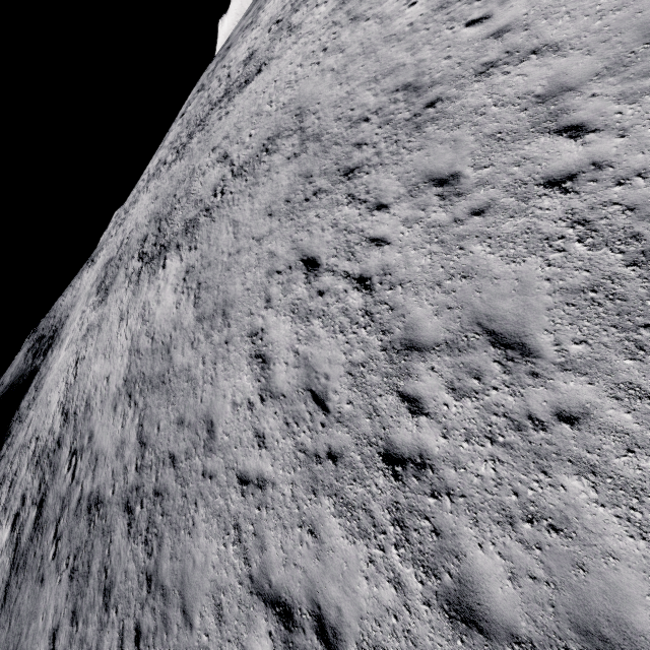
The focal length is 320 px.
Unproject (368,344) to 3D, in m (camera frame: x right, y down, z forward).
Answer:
(0.96, 0.44, 7.22)

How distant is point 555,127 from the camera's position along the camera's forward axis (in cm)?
624

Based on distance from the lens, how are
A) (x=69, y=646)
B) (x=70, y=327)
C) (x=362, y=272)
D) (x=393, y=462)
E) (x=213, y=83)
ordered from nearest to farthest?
(x=393, y=462) → (x=362, y=272) → (x=69, y=646) → (x=213, y=83) → (x=70, y=327)

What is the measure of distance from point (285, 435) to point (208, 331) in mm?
6075

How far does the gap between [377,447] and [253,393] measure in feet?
13.7

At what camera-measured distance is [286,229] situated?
37.1ft

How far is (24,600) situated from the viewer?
1287 cm

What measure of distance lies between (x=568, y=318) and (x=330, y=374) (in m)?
4.63

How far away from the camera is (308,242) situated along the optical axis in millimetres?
10172

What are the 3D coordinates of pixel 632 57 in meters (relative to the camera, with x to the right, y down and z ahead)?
(5.44, -4.74, 5.75)

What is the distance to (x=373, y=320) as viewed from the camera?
7.38m

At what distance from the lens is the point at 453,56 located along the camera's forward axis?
880 cm

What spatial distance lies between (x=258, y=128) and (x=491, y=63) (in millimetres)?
12915

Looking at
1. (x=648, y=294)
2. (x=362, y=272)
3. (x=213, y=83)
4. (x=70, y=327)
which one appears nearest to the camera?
(x=648, y=294)

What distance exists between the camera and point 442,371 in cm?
595

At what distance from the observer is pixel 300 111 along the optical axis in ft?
47.1

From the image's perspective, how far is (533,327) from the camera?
17.3 ft

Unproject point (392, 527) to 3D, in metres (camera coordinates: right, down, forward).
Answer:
(1.14, 3.42, 5.49)

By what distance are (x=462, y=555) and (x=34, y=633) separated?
15.7 meters

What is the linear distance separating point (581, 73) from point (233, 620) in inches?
508

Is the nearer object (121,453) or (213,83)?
(121,453)

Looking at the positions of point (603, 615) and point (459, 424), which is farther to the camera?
point (459, 424)
